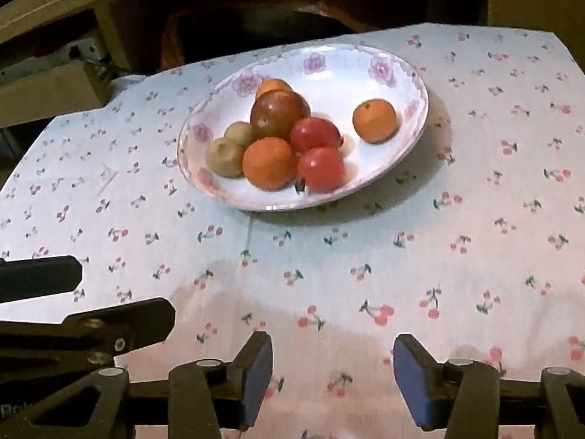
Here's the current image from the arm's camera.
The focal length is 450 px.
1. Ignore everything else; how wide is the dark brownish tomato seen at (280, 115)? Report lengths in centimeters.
4.2 cm
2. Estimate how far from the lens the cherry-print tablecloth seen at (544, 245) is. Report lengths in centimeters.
24.3 cm
